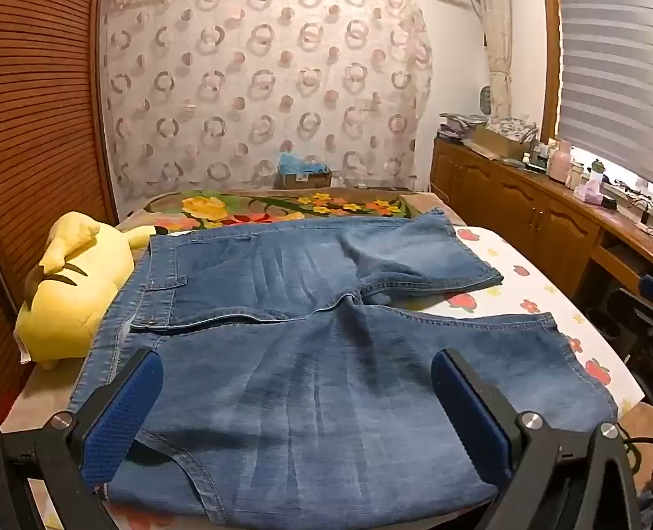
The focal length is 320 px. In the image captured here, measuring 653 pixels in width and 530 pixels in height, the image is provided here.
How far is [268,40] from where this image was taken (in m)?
1.657

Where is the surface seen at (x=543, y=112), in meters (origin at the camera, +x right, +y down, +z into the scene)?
(1.427, -0.964, 1.554)

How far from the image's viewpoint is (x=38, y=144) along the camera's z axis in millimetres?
568

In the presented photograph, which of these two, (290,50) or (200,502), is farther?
(290,50)

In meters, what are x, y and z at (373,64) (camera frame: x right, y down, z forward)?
(0.347, -1.347, 1.859)

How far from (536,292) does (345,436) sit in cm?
39.8

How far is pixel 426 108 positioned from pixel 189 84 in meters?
1.648

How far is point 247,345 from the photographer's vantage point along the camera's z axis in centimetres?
27.9

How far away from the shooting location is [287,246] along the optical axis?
481 mm

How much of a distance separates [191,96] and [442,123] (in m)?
1.788

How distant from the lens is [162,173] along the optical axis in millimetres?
1904

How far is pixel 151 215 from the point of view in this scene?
1.143 meters

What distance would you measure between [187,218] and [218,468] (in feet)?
3.661

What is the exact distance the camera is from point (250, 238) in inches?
19.44

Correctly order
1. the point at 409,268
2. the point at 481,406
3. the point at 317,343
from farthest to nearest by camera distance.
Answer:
the point at 409,268 → the point at 317,343 → the point at 481,406

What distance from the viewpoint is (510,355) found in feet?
1.007

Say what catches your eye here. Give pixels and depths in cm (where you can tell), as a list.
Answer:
- bed (533, 290): 44.6 cm
- yellow plush toy (69, 294): 43.2 cm
- slatted wooden wardrobe (17, 97)
- pants (304, 357): 27.8 cm
- curtain (262, 87): 181.3 cm

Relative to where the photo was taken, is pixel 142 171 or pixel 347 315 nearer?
pixel 347 315
